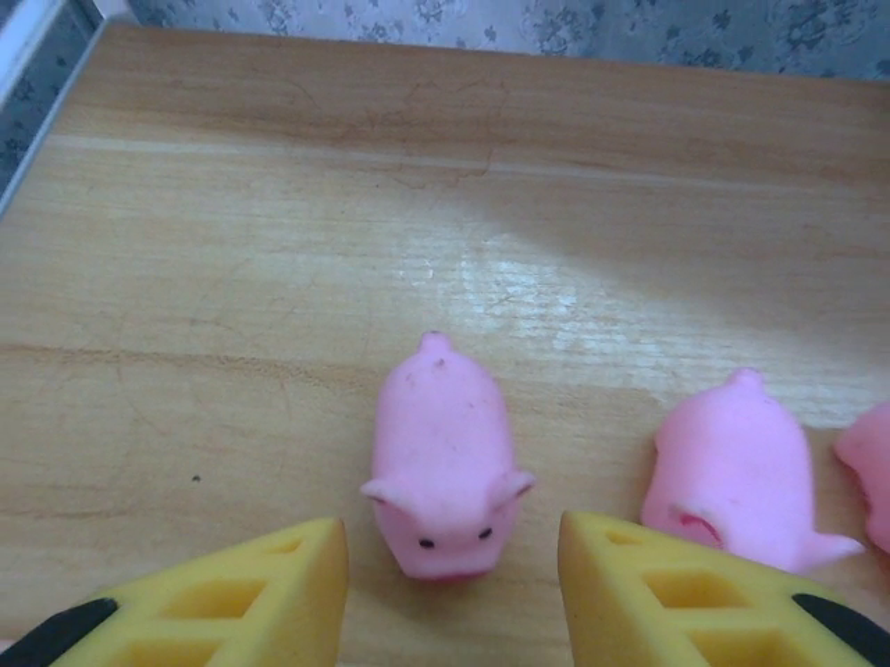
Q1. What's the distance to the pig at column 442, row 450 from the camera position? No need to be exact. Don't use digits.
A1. ten centimetres

